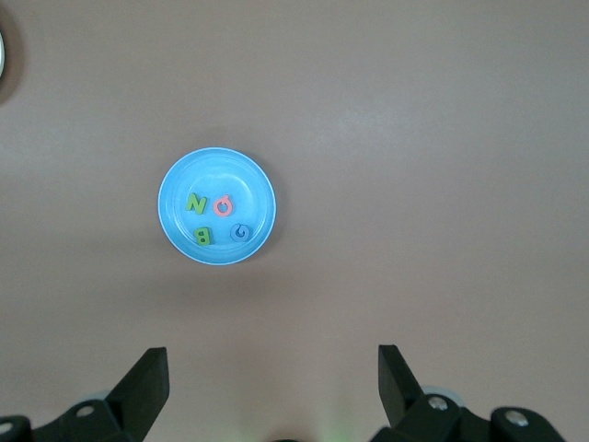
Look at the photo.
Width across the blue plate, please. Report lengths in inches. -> 7.8 inches
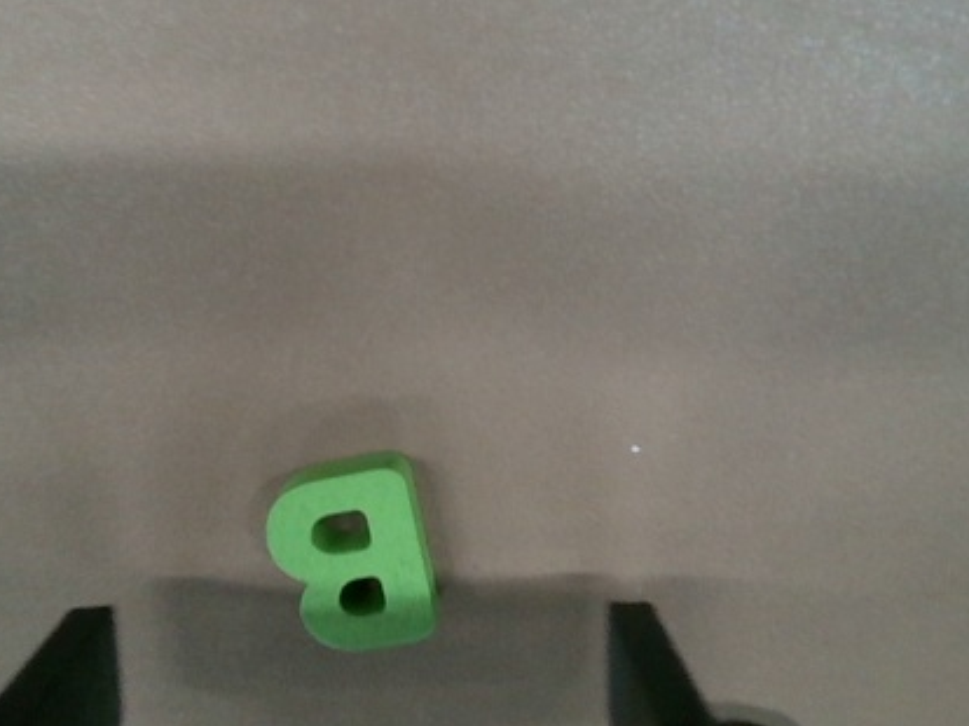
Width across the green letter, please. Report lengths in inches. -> 0.9 inches
